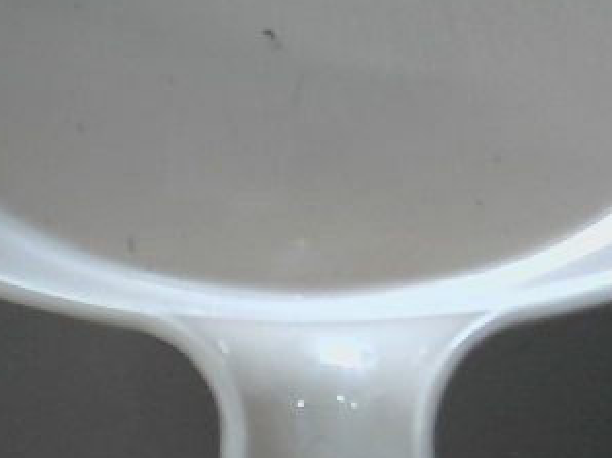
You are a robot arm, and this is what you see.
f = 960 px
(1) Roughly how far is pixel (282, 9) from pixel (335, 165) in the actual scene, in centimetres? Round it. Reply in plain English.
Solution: That's roughly 3 centimetres.
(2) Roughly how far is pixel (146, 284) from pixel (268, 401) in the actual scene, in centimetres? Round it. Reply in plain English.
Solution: That's roughly 6 centimetres.
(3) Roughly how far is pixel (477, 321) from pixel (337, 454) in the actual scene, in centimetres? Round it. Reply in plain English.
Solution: That's roughly 3 centimetres.
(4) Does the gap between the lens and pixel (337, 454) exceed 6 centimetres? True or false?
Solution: True
